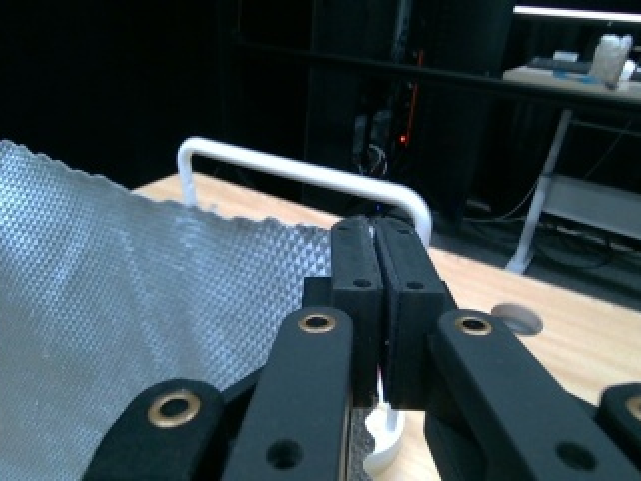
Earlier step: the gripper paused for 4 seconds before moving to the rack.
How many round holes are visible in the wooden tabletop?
There is one round hole visible in the tabletop.
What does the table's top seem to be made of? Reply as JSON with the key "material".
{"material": "wood"}
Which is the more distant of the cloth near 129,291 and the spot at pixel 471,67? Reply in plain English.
As for the cloth near 129,291 and the spot at pixel 471,67, the farther away is the spot at pixel 471,67.
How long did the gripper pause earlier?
The gripper paused for 4 seconds.
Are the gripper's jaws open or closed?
Closed together
